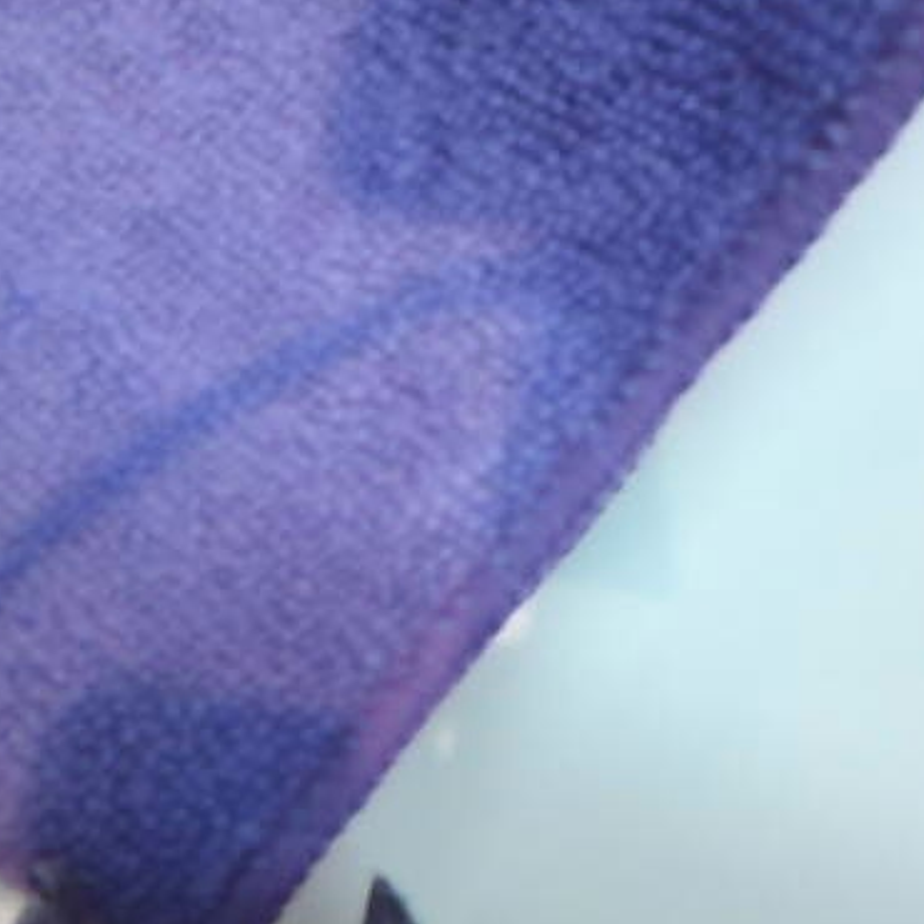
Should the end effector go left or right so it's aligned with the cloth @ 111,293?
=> left
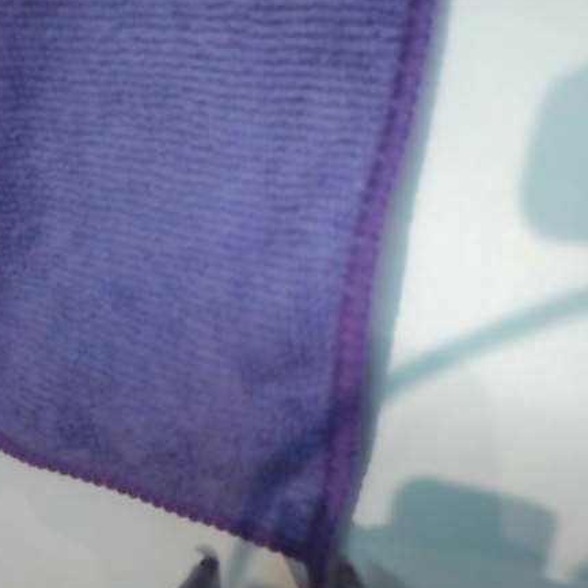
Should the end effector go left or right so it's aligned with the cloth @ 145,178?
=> left
